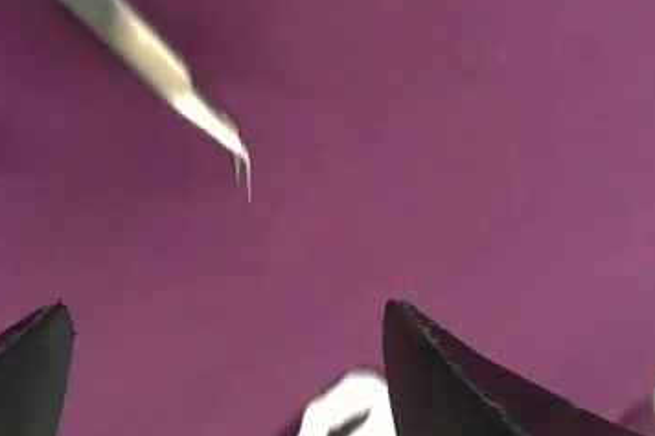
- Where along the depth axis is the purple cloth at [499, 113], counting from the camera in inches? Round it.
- 8 inches.
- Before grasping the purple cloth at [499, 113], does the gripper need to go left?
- No.
